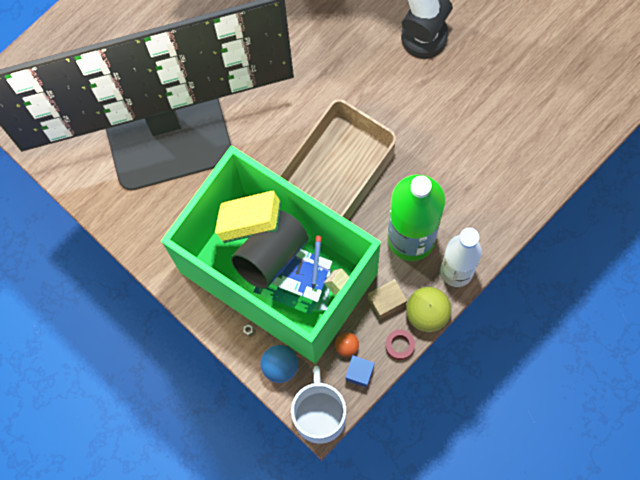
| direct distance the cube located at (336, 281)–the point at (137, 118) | 1.5 ft. |
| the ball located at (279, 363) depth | 6.6 ft. |
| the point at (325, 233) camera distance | 6.7 ft. |
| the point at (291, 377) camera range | 6.7 ft. |
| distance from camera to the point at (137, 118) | 6.8 ft. |
